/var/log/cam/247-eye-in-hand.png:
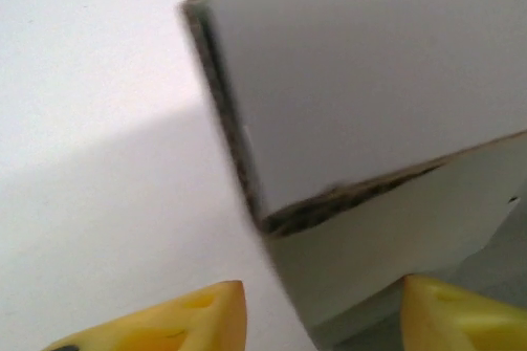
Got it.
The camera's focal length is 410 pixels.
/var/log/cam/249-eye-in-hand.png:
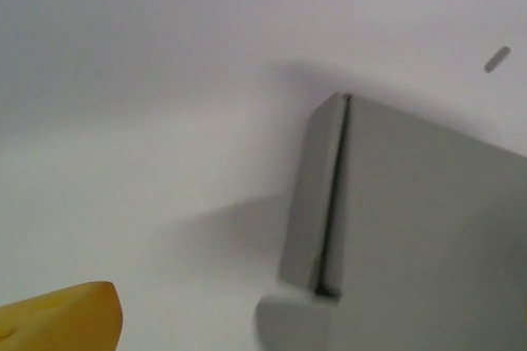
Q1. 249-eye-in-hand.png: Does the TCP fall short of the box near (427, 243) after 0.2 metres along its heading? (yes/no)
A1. no

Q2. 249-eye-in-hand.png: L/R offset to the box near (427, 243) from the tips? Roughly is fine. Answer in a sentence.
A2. The arm's lateral step to align the jaws with the box near (427, 243) is 0.05 metres to the right.

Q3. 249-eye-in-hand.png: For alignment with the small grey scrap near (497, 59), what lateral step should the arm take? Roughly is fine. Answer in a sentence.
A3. Centering the tool tip on the small grey scrap near (497, 59) calls for a sideways translation of 0.15 metres to the right.

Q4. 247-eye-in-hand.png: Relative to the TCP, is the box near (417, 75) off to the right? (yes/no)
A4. yes

